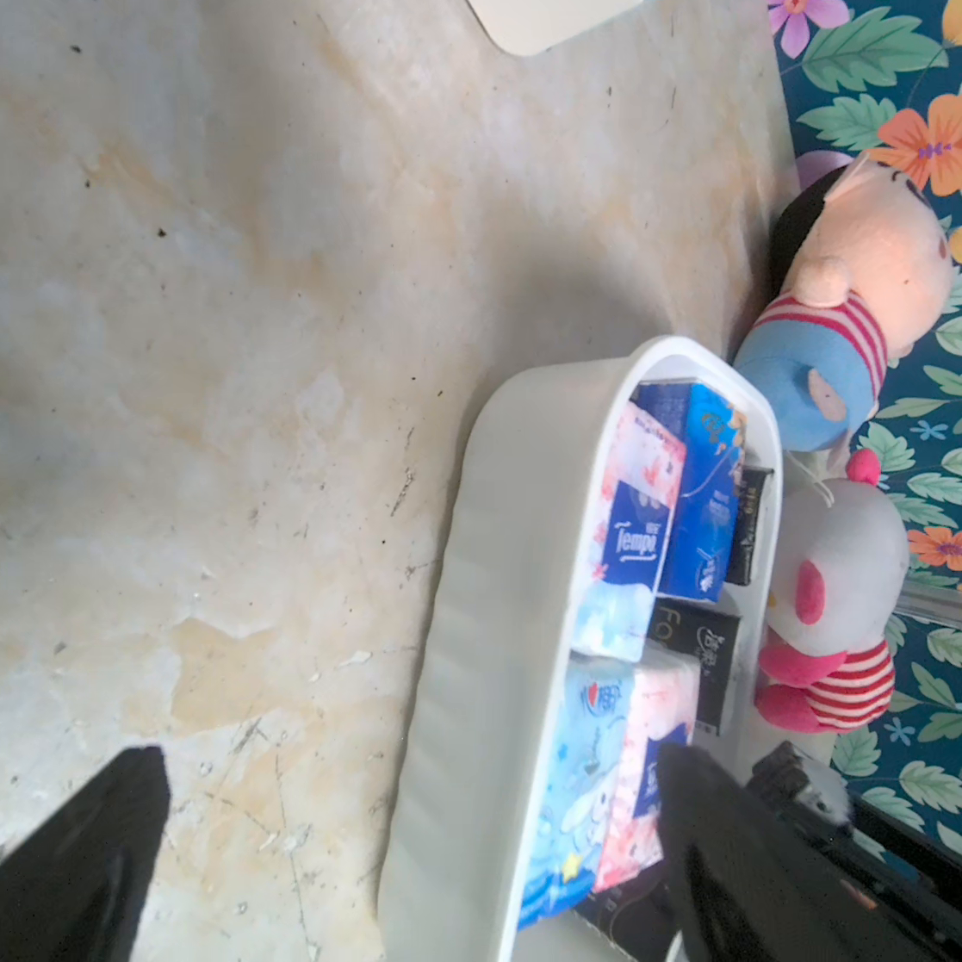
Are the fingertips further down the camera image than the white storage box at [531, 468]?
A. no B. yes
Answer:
B. yes
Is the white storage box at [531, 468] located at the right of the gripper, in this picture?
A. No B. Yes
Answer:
B. Yes
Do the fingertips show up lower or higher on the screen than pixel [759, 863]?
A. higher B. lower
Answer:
A. higher
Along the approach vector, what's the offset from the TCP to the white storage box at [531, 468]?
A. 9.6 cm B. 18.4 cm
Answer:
A. 9.6 cm
